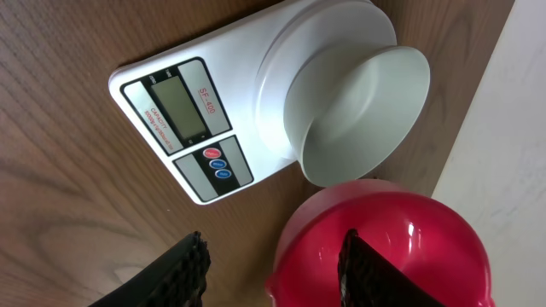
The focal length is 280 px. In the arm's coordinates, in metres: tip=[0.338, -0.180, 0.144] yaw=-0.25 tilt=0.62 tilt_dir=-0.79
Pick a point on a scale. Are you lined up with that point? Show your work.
Scale: at (252, 101)
Where the gripper would land if lowered vertically: (166, 82)
Offset right in the image ≈ 0.056 m
Offset up in the image ≈ -0.027 m
Image right, in the arm's axes = (cos(yaw), sin(yaw)) = (cos(-0.25), sin(-0.25)) = (0.969, -0.247)
Image up, in the arm's axes = (-sin(yaw), cos(yaw)) = (0.247, 0.969)
Move = offset right * image right + offset up * image up = 0.056 * (0.969, -0.247) + (-0.027) * (0.247, 0.969) = (0.048, -0.040) m
Target = tip + move = (0.338, -0.180) + (0.048, -0.040) = (0.386, -0.220) m
Distance to move = sqrt(0.048^2 + (-0.040)^2) = 0.062 m
Lined up (within 0.02 m)? 0.062 >= 0.02, so no
